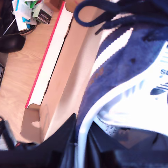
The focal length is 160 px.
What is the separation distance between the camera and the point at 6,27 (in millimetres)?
679

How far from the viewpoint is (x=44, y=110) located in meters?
0.40

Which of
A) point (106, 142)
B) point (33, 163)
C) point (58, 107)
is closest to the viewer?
point (33, 163)

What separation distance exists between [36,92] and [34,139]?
0.614 feet

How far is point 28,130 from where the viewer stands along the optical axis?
13.74 inches

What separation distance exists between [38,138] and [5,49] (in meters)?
0.46

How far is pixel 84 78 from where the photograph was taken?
0.31 metres

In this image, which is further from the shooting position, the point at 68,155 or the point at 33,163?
the point at 68,155

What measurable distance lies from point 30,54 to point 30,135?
0.35m

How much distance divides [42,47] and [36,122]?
277 mm

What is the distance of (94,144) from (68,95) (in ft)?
0.73

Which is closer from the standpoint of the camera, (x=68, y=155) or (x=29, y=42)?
(x=68, y=155)

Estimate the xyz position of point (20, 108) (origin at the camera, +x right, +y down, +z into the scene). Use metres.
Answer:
(-0.221, 0.087, 0.551)

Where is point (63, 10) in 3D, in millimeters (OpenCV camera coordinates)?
(-59, -218, 468)

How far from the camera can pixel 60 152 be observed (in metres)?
0.07

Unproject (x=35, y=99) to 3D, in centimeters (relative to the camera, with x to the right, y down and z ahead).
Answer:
(-14.7, 4.8, 48.0)

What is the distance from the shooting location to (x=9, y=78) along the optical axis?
0.64 m

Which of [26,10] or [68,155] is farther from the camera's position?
[26,10]

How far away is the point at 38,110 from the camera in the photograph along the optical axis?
48.1 centimetres

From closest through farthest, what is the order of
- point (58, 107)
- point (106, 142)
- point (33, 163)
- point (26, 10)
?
point (33, 163)
point (106, 142)
point (58, 107)
point (26, 10)

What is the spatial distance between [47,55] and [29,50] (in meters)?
0.16

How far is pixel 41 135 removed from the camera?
1.109 feet

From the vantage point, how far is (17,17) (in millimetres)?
595
